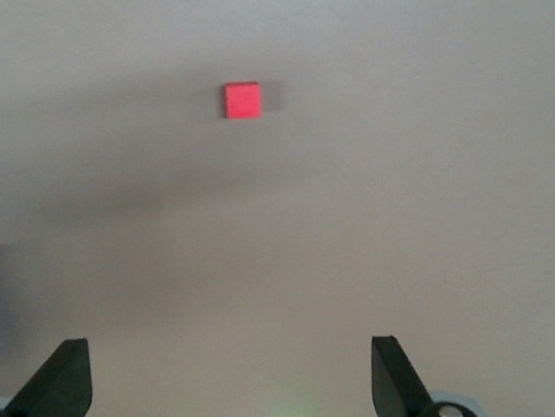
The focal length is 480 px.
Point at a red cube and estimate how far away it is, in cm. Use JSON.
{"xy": [242, 95], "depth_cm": 52.2}
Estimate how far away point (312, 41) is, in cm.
52.9
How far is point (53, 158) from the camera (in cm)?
55.1
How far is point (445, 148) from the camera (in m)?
0.576
